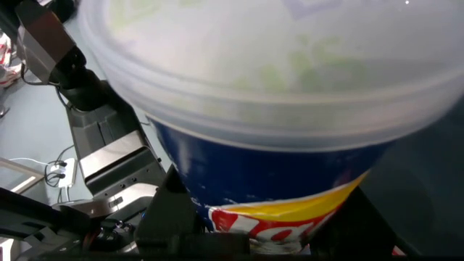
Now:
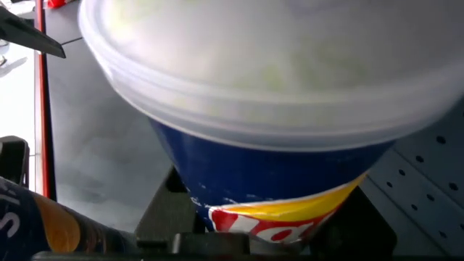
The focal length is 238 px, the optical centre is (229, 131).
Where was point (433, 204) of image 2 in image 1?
out of view
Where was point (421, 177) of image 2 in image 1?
out of view
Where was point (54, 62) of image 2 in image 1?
out of view
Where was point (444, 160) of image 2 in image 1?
out of view
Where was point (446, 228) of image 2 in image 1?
out of view
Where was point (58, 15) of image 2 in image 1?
out of view
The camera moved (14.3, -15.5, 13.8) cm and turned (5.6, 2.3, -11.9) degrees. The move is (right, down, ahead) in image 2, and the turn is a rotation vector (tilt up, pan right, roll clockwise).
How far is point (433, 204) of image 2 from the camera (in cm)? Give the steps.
In image 1: out of view, so can't triangulate
Depth by eye ≈ 18.4 cm
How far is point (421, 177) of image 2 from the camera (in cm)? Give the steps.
In image 1: out of view, so can't triangulate
Depth by eye ≈ 18.3 cm
